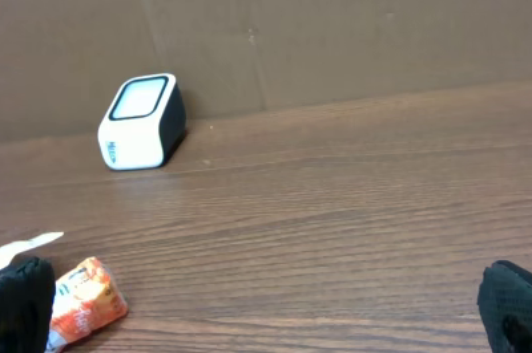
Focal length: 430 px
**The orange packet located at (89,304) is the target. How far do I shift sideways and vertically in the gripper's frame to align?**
The in-plane displacement from the gripper axis to the orange packet located at (89,304) amounts to 13.8 centimetres left and 18.0 centimetres down.

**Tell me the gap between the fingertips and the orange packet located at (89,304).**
The orange packet located at (89,304) lies roughly 27.6 centimetres from the fingertips.

